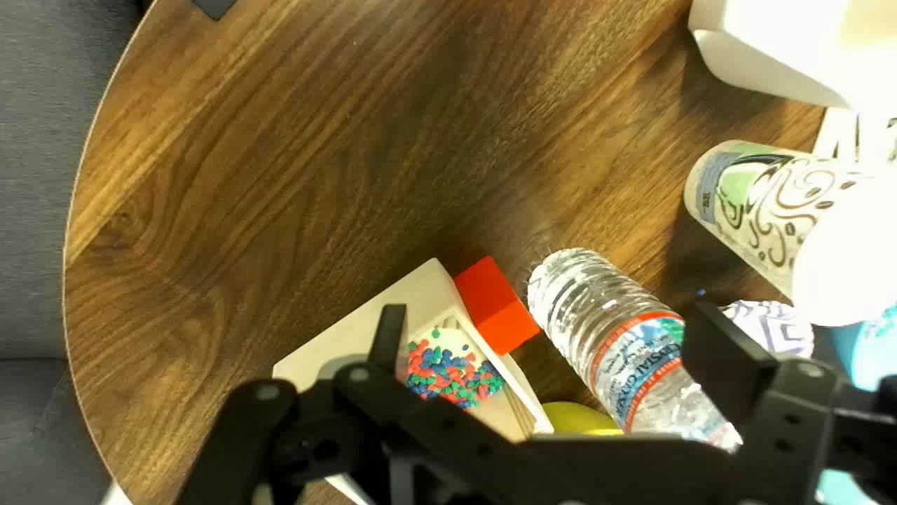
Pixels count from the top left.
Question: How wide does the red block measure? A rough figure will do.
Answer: Around 3 cm across.

